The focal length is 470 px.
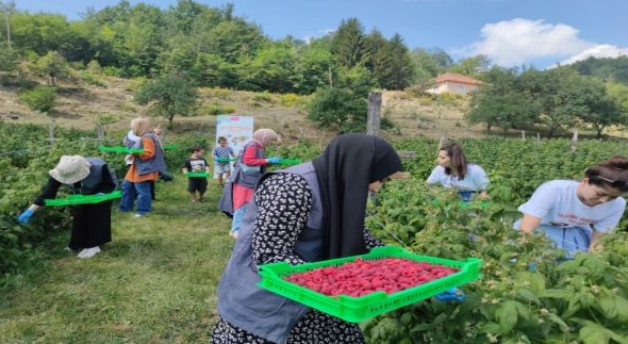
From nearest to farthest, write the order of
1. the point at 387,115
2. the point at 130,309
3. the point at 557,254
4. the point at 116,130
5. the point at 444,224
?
the point at 557,254, the point at 444,224, the point at 130,309, the point at 116,130, the point at 387,115

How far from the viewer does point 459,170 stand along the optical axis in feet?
16.4

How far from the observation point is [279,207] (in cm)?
174

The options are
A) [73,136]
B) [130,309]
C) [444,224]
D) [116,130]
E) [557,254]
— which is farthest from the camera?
[116,130]

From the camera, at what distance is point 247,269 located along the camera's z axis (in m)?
1.94

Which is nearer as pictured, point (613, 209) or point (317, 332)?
point (317, 332)

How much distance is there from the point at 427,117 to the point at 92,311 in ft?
119

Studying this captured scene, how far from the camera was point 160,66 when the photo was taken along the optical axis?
4639 centimetres

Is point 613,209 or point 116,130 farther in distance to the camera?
point 116,130

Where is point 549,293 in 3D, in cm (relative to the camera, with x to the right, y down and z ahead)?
(82, 42, 164)

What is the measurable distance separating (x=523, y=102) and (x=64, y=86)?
35.4m

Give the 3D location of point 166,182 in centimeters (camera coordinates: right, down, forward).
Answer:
(-351, 25, 1123)

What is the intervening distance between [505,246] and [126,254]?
14.8 ft

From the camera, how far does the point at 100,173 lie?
203 inches

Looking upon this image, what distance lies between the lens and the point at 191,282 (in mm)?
4725

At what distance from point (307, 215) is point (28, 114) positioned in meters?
29.2

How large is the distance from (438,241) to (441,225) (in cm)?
45

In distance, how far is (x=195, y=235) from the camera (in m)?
6.59

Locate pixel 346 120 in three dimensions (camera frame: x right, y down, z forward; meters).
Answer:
(1.72, -2.71, 25.00)

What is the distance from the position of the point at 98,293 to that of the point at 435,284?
372 cm

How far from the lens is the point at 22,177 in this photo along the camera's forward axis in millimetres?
5719

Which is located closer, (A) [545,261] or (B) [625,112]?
(A) [545,261]

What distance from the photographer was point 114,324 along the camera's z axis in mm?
3782
